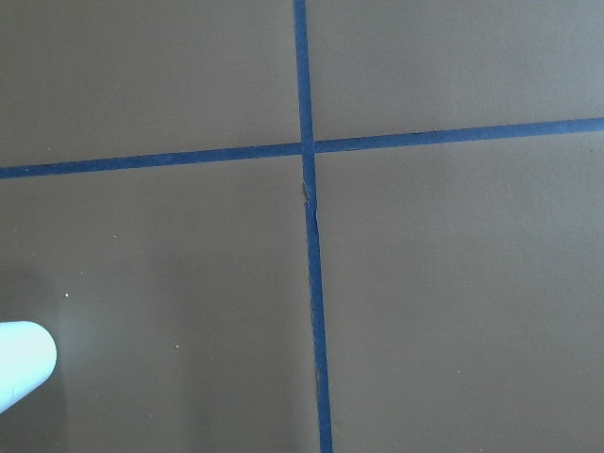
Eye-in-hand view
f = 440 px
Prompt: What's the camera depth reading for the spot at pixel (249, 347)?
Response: Roughly 14.2 in.

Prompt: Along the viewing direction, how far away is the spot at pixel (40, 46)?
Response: About 15.0 in from the camera.

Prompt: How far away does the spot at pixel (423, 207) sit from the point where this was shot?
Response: Roughly 13.8 in from the viewpoint.

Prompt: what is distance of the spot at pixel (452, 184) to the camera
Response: Approximately 13.8 in.

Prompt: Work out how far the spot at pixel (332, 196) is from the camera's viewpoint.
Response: 14.1 in from the camera.

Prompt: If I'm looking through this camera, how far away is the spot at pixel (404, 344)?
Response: It's roughly 13.8 in from the lens.

